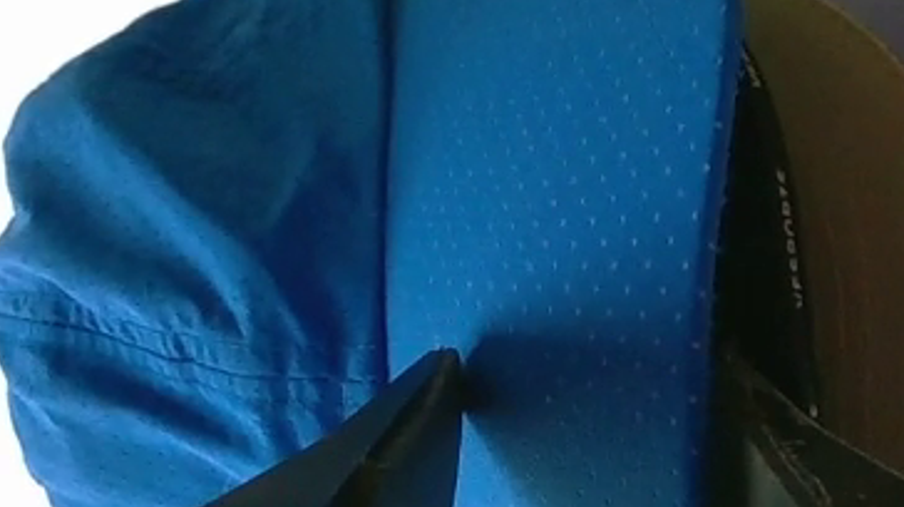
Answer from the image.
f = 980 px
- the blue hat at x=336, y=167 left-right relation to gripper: left
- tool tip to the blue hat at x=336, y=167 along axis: 0.033 meters
